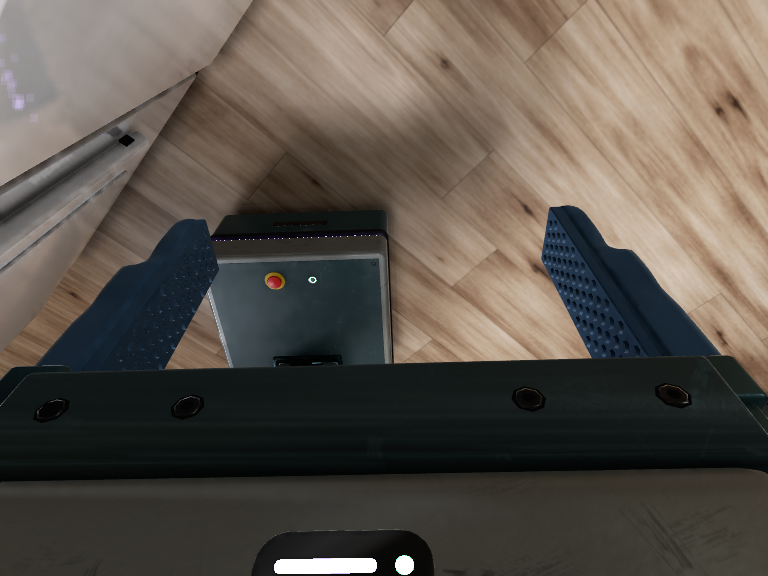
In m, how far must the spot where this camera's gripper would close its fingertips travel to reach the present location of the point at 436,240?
1.23

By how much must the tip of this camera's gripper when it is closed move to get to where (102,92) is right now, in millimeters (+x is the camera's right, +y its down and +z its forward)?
(-330, -215, 411)

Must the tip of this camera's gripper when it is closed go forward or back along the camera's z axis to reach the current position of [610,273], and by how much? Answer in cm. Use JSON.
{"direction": "back", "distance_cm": 4.3}

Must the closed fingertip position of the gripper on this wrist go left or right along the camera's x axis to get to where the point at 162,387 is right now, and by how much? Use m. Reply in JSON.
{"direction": "left", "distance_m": 0.032}

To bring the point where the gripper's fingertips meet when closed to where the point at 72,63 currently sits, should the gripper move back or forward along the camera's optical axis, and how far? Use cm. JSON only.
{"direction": "forward", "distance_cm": 28.4}

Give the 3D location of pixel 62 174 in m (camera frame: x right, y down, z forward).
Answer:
(-0.460, -0.162, 0.695)

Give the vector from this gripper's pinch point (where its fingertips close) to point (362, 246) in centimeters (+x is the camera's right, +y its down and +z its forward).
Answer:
(-4.7, -8.0, 96.0)

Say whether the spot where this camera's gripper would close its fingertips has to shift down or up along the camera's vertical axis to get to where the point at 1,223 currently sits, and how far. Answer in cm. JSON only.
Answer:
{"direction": "up", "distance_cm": 6.0}

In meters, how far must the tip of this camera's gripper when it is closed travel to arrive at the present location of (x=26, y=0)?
0.33

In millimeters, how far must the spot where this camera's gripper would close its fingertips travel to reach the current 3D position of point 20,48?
360

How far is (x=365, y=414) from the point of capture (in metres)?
0.07

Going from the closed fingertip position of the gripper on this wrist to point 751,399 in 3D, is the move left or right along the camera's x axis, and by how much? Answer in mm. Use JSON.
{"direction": "right", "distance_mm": 66}

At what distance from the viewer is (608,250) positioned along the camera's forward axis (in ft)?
0.42

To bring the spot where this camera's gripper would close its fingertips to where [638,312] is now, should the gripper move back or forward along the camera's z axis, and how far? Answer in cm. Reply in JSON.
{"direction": "back", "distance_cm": 5.6}

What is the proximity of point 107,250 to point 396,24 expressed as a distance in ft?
3.30

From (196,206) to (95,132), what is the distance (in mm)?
611

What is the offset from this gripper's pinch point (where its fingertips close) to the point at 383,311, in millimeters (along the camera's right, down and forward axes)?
(1, 74, 1031)

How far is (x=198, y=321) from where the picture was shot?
1544 millimetres

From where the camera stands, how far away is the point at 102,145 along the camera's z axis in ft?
2.56

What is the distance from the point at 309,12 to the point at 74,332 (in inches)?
44.77
